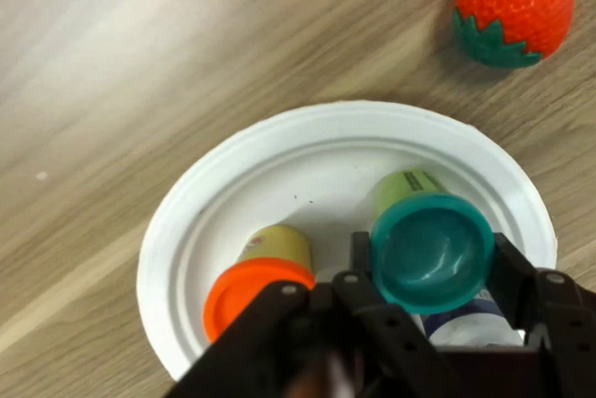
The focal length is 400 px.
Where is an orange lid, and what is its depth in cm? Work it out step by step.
Pixel: (246, 278)
Endpoints: (203, 314), (296, 263)
Size in pixels = √((296 - 203)² + (314 - 263)²) = 106 px
True size ≈ 4.3 cm
Distance = focal length · true size / size in pixels = 400 · 4.3 / 106 = 16.2 cm
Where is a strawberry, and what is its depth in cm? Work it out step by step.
Pixel: (511, 31)
Endpoints: (457, 33), (565, 33)
Size in pixels = 565 - 457 = 108 px
True size ≈ 3.9 cm
Distance = focal length · true size / size in pixels = 400 · 3.9 / 108 = 14.4 cm
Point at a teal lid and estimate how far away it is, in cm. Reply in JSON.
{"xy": [430, 234], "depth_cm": 16.2}
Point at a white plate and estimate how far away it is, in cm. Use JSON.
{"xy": [293, 173], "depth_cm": 19.8}
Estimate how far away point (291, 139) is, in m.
0.180
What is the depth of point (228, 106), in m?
0.185
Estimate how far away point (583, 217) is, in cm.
23.2
